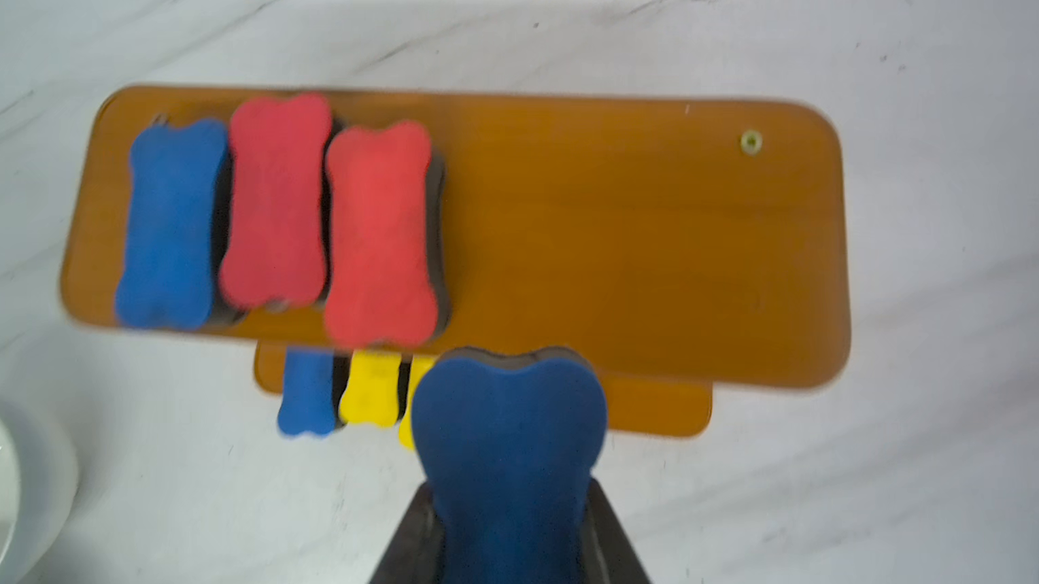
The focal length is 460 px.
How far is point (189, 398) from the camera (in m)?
0.317
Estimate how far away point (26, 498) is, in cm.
26.0
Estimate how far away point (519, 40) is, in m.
0.348
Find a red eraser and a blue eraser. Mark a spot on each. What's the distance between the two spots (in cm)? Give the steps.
Red eraser: at (275, 262), depth ~ 15.5 cm
Blue eraser: at (166, 292), depth ~ 15.6 cm
Gap in the image plane ~ 3.9 cm
Depth gap = 15.6 - 15.5 = 0.1 cm
Distance = sqrt(gap in the image plane**2 + depth gap**2) = sqrt(3.9**2 + 0.1**2) = 3.9 cm
